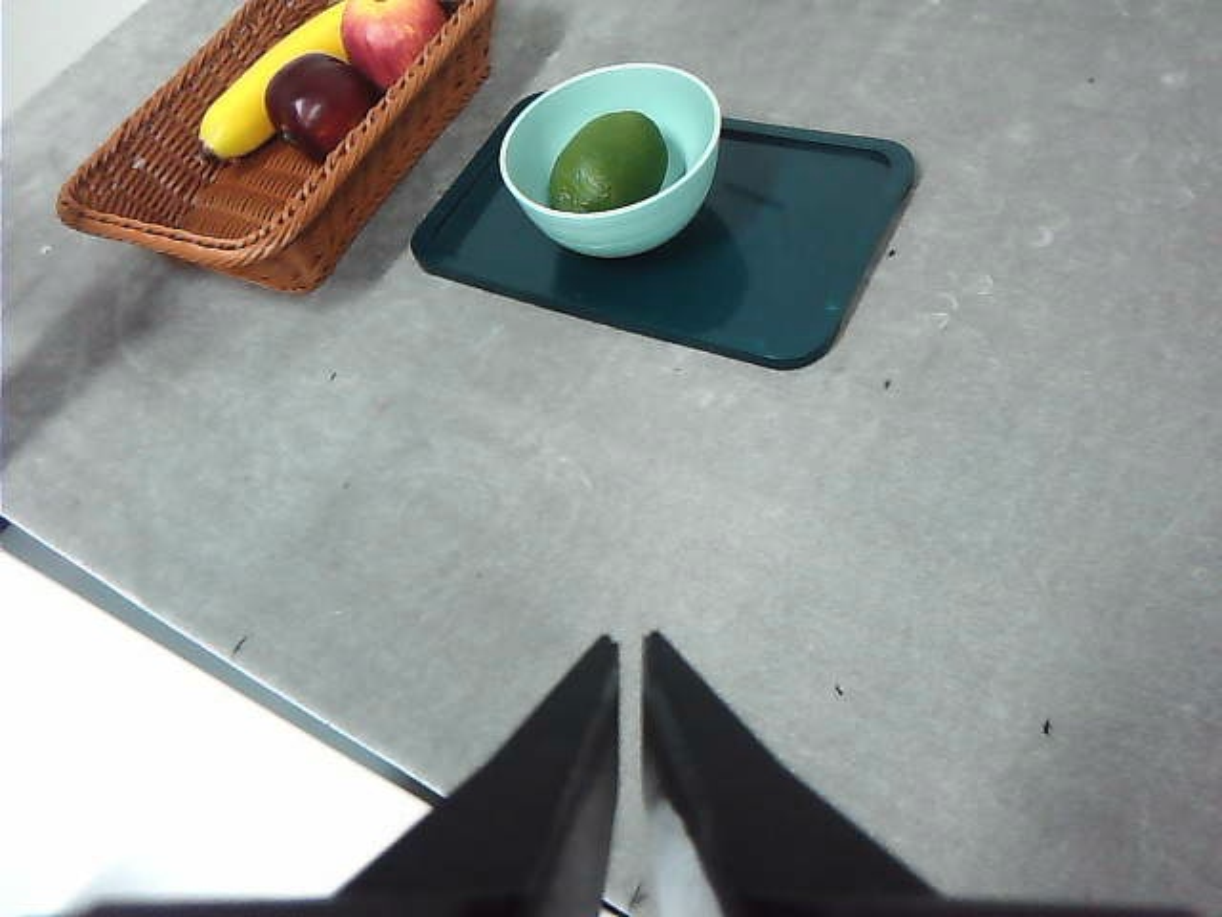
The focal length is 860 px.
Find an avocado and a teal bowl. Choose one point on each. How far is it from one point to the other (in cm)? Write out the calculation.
Avocado: at (606, 161), depth ~ 44.5 cm
Teal bowl: at (611, 216), depth ~ 42.3 cm
Gap across the image ~ 3.5 cm
Depth gap = 44.5 - 42.3 = 2.2 cm
Total distance = sqrt(gap across the image**2 + depth gap**2) = sqrt(3.5**2 + 2.2**2) = 4.1 cm
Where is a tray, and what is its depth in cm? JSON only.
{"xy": [781, 247], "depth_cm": 46.6}
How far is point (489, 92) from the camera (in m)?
0.60
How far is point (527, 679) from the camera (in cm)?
36.8
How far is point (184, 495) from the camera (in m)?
0.46
